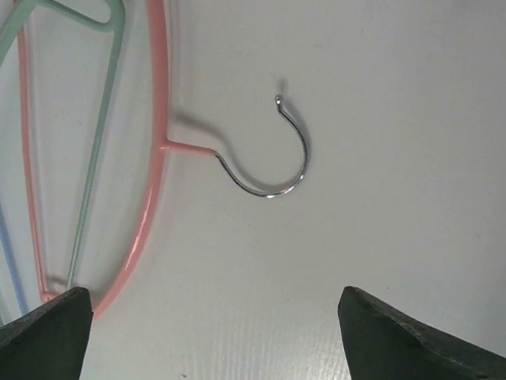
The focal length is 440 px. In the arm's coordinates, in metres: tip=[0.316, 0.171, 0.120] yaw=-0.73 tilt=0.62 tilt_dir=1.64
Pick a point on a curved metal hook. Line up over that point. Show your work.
Curved metal hook: at (246, 187)
Spot straight below the gripper: (308, 194)
Error right in the picture ≈ -0.036 m
Error up in the picture ≈ -0.002 m
Picture right, in the arm's axes = (cos(yaw), sin(yaw)) = (cos(-0.73), sin(-0.73)) = (0.745, -0.667)
Picture up, in the arm's axes = (-sin(yaw), cos(yaw)) = (0.667, 0.745)
Move = error right × picture right + error up × picture up = -0.036 × (0.745, -0.667) + (-0.002) × (0.667, 0.745) = (-0.028, 0.023) m
Goal = tip + move = (0.316, 0.171) + (-0.028, 0.023) = (0.288, 0.194) m
Length of the move = √((-0.028)² + 0.023²) = 0.036 m
Lined up already (within 0.02 m)? 0.036 ≥ 0.02, so no
